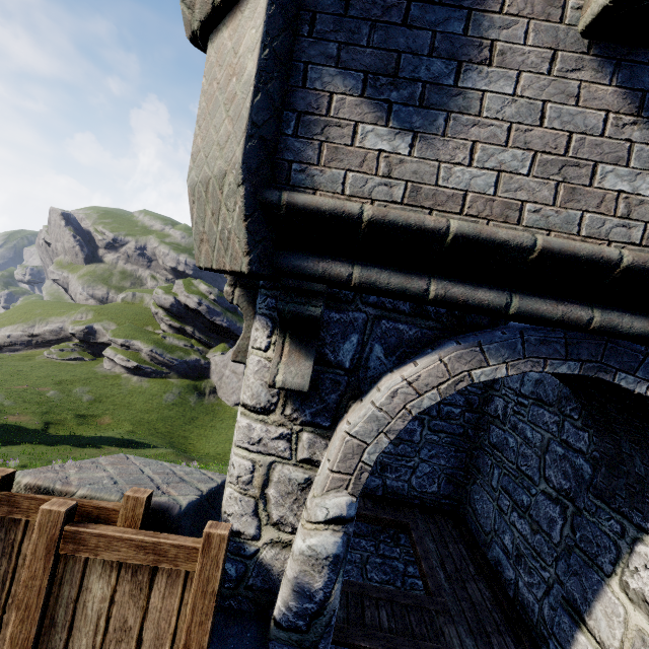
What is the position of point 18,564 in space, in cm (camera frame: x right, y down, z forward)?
(-205, 161, 217)

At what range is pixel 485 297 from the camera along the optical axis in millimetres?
2129

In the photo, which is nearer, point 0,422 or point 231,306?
point 0,422

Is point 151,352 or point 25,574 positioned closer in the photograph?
point 25,574

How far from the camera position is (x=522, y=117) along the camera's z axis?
200 centimetres

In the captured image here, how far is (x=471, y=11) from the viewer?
1.97m

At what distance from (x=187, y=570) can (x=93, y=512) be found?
0.77m

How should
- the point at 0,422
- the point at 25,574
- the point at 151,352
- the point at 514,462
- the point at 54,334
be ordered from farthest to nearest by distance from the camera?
the point at 54,334
the point at 151,352
the point at 0,422
the point at 514,462
the point at 25,574

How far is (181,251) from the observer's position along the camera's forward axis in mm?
75625

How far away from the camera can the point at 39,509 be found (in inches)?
86.0

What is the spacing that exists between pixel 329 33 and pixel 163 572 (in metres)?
3.55

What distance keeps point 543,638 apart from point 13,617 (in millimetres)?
5526

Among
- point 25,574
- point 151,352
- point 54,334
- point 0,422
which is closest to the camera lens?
point 25,574

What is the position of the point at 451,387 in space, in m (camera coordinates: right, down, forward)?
(0.92, 0.46, 2.34)

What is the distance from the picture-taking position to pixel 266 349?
265 centimetres

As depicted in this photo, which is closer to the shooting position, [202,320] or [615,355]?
[615,355]

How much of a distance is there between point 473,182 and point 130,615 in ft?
11.4

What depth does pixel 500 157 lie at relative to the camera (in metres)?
2.02

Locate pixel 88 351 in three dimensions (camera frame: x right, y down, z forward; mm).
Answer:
(-38508, 4389, 53000)

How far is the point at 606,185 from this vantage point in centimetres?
200

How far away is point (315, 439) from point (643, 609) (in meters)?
3.39

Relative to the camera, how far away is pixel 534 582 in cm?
437

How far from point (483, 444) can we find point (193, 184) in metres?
6.54
